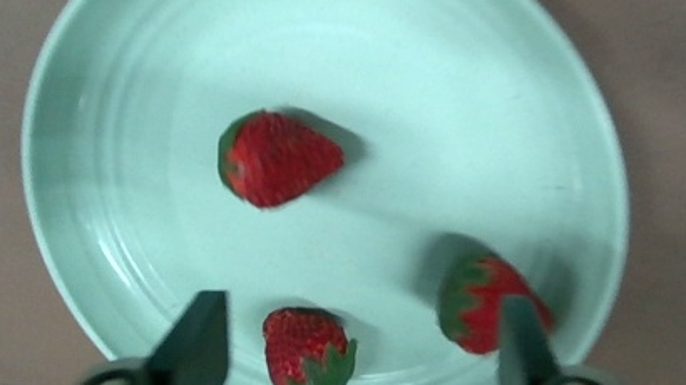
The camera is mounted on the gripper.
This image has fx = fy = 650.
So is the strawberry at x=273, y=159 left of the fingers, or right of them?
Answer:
left
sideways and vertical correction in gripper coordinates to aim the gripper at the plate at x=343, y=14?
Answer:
0.3 in to the left, then 3.4 in up
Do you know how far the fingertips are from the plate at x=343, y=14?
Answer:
about 3.9 in
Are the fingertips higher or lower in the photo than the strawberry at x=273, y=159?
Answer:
lower
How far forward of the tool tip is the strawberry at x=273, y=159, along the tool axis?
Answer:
about 1.6 in
